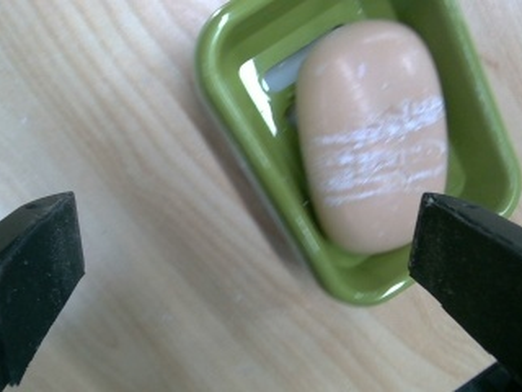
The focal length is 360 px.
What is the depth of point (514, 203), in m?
0.14
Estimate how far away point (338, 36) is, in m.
0.13
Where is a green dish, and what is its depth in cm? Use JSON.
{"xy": [258, 30], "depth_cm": 13.5}
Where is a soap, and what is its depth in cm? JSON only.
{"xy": [369, 95], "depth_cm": 12.7}
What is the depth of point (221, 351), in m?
0.18
